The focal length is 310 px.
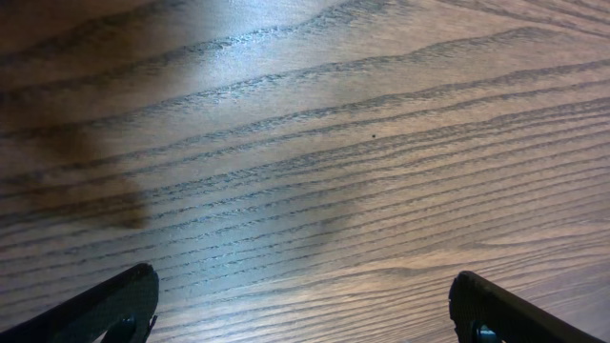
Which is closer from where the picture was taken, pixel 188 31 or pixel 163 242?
pixel 188 31

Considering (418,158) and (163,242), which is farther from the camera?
(418,158)

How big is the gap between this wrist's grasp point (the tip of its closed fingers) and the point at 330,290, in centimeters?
7.0

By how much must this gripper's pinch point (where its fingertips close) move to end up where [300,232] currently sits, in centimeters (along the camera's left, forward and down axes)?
(0.2, 4.1, -0.8)

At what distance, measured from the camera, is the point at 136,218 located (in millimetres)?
107

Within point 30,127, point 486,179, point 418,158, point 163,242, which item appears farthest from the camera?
point 486,179

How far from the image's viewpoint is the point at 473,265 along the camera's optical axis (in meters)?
0.201

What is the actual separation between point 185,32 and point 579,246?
32.0 centimetres

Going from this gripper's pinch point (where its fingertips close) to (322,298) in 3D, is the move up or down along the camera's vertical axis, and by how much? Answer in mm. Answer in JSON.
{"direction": "down", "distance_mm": 31}

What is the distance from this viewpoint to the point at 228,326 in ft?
0.470

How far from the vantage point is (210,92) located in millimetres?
100

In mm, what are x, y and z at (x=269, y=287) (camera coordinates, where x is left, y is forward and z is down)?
(17, 143, 53)

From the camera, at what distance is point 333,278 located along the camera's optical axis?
15.7 cm

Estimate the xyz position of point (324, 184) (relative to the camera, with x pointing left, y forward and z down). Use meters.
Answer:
(-0.008, 0.131, 0.005)

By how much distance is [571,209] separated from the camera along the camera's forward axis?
22.0 cm

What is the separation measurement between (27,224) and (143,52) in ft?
0.213

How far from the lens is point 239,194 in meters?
0.118

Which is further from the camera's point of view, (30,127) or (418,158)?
(418,158)

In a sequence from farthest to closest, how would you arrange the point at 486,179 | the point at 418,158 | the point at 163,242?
1. the point at 486,179
2. the point at 418,158
3. the point at 163,242

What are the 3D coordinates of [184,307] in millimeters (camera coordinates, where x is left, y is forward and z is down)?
(51, 130, 57)

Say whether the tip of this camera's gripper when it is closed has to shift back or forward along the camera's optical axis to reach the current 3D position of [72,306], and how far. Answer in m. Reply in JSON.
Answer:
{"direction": "back", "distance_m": 0.030}

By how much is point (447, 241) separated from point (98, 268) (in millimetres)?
172

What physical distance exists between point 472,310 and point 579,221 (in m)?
0.221

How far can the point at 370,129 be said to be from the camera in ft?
0.421

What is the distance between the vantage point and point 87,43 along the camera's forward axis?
8.3cm

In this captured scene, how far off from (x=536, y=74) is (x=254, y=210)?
0.152m

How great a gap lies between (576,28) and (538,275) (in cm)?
18.8
